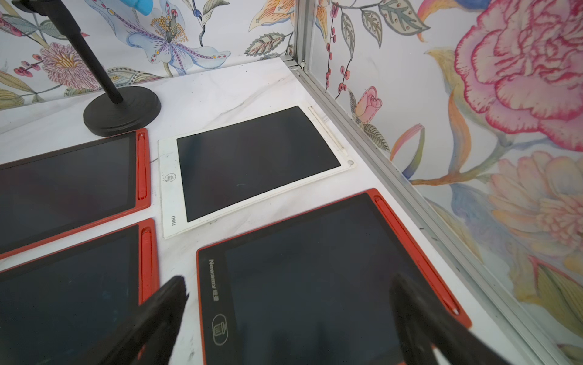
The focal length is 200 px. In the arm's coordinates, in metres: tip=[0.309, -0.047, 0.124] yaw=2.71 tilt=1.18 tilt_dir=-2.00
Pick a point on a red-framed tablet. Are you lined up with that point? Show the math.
Red-framed tablet: at (315, 246)
Spot straight below the gripper: (285, 325)
Gap right in the picture ≈ 0.032 m
Gap up in the picture ≈ 0.067 m
Picture right, in the arm's axes = (cos(yaw), sin(yaw)) = (cos(2.71), sin(2.71)) = (-0.908, 0.418)
Picture up, in the arm's axes = (-sin(yaw), cos(yaw)) = (-0.418, -0.908)
Move = gap right · picture right + gap up · picture up = 0.032 · (-0.908, 0.418) + 0.067 · (-0.418, -0.908) = (-0.057, -0.047) m
New position = tip + move = (0.309, -0.047) + (-0.057, -0.047) = (0.252, -0.094) m
Length of the move = √((-0.057)² + (-0.047)²) = 0.074 m
Lined up (within 0.02 m)? 0.074 ≥ 0.02, so no
